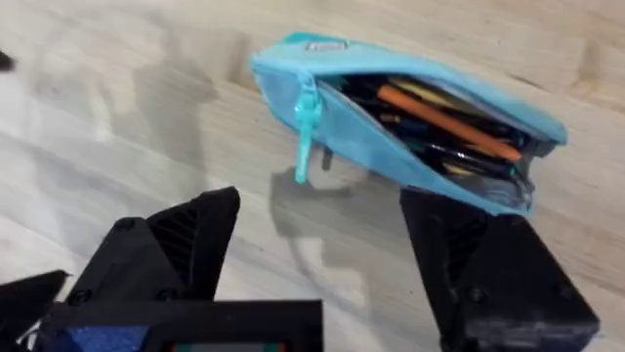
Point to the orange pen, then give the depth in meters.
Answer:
(444, 123), 0.268 meters

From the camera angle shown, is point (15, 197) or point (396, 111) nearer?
point (396, 111)

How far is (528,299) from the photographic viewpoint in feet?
0.304

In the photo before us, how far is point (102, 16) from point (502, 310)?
419 mm

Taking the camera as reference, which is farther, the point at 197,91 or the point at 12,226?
the point at 12,226

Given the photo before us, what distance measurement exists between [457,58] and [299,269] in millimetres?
239

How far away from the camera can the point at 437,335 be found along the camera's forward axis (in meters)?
0.326

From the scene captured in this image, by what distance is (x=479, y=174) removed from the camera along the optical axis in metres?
0.281

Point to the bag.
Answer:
[392, 127]

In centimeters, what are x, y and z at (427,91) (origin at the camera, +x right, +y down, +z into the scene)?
(8.4, -6.0, 27.1)

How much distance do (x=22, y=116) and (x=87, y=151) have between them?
84 millimetres

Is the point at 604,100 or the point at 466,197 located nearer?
the point at 466,197

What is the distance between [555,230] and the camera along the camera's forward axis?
0.303 m

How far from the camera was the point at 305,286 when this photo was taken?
345 millimetres

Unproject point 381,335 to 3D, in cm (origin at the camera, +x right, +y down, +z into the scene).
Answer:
(6.1, 15.5, 33.6)

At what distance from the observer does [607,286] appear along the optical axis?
0.984 feet

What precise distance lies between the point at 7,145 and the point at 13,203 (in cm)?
6.5

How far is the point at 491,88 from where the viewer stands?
224 millimetres

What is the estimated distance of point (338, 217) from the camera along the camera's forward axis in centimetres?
33.4
